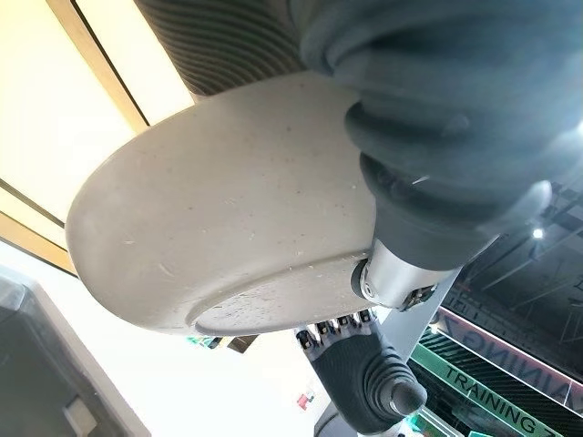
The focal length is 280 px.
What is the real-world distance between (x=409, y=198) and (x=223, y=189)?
5.3cm

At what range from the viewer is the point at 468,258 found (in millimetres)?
90

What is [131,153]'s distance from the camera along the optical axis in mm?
81

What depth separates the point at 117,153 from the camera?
8.2 centimetres

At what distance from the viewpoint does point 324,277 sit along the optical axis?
13.3cm

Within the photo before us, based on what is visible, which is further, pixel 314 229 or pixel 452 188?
pixel 314 229

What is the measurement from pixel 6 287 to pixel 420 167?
62.9cm

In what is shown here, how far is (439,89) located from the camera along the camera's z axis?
0.051 m

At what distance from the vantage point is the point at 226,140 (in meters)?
0.078

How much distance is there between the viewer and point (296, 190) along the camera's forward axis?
86 mm

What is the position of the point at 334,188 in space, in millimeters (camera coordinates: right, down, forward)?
(11, -14, 85)

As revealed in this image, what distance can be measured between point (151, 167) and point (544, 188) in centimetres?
10.3

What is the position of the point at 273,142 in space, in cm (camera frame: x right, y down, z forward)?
(-0.6, -2.5, 7.7)

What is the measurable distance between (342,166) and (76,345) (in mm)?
528

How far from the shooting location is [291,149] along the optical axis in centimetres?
7.8

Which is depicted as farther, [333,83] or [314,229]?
[314,229]

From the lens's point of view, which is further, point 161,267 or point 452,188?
point 161,267

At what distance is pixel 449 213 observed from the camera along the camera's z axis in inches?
2.74

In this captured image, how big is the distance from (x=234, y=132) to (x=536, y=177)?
0.234 ft

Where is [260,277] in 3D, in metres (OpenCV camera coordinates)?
(-0.014, 0.016, 0.106)
